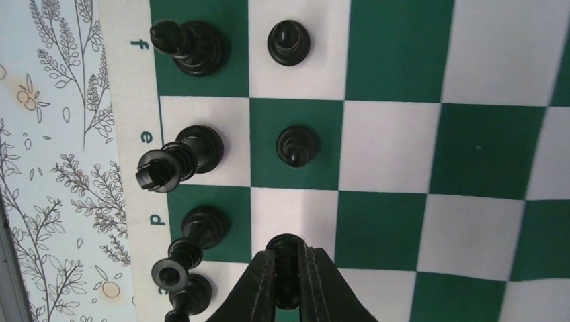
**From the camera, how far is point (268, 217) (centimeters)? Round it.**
Roughly 13 cm.

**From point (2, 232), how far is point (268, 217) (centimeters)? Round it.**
They're about 13 cm apart.

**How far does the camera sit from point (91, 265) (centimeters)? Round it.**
Its depth is about 14 cm.

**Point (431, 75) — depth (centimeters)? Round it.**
Point (431, 75) sits about 11 cm away.

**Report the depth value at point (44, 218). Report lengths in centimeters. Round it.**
Point (44, 218) sits about 13 cm away.

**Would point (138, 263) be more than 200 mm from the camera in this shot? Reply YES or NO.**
NO

